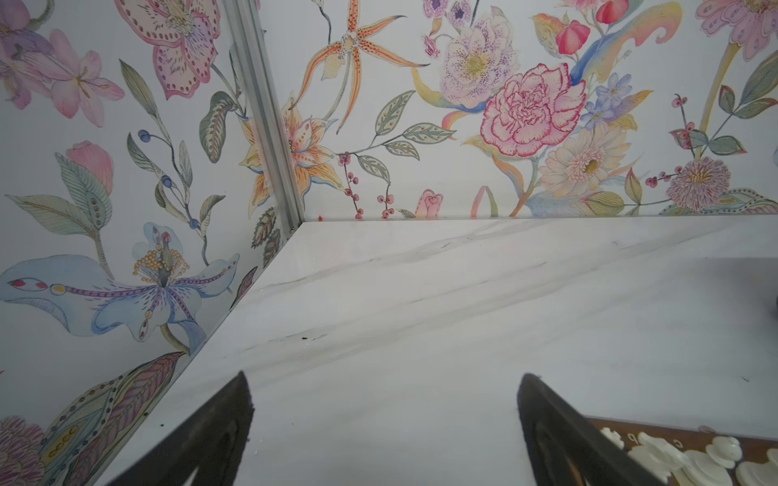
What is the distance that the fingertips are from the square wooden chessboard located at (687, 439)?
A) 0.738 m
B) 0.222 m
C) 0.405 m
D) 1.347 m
B) 0.222 m

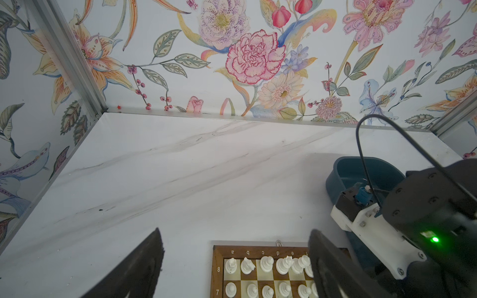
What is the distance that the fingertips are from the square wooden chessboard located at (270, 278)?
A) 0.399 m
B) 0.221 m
B) 0.221 m

